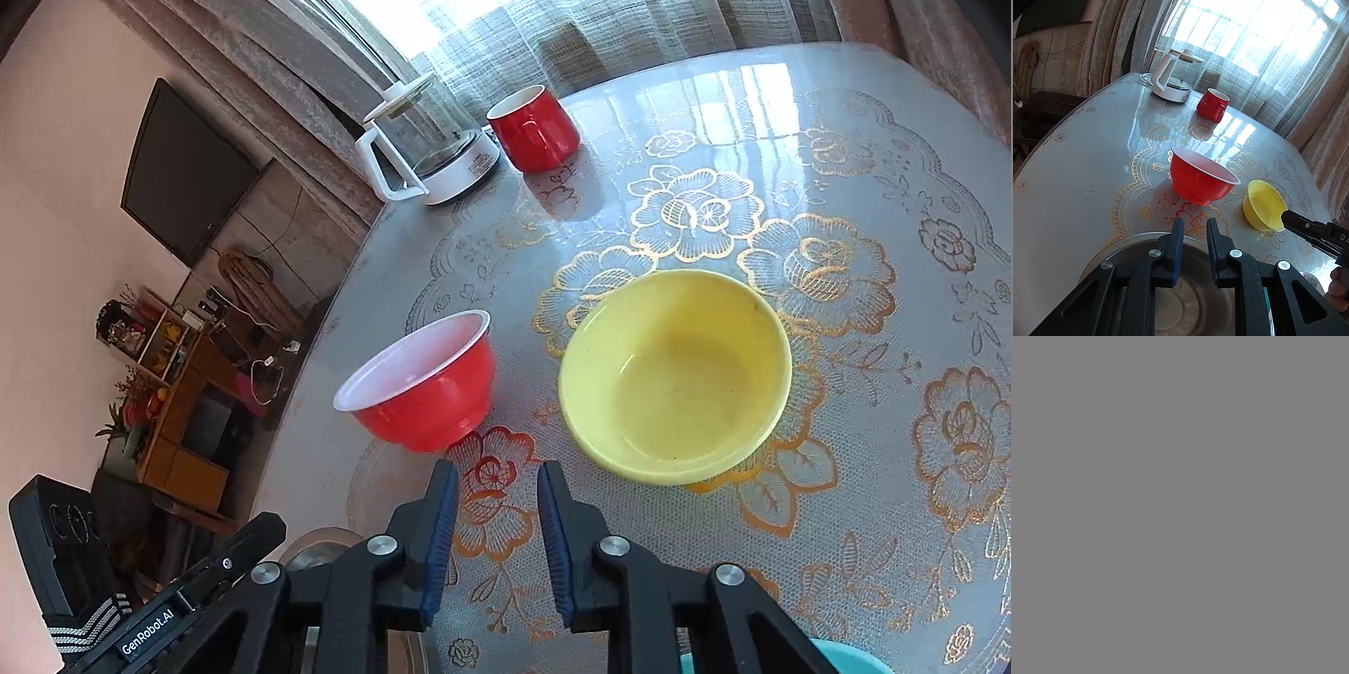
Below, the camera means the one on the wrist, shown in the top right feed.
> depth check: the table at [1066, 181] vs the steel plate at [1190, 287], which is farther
The table.
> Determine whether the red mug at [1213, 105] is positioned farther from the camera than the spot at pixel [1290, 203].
Yes.
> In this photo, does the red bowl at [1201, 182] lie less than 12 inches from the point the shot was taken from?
Yes.
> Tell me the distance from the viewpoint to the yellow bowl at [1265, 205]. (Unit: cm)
31.5 centimetres.
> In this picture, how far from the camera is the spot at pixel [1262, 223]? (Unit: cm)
23.6 centimetres.
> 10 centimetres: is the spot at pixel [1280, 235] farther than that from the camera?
Yes.
